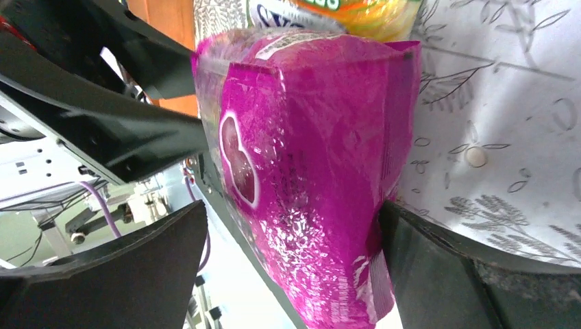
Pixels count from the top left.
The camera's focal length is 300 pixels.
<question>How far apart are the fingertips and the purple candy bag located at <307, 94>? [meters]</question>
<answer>0.074</answer>
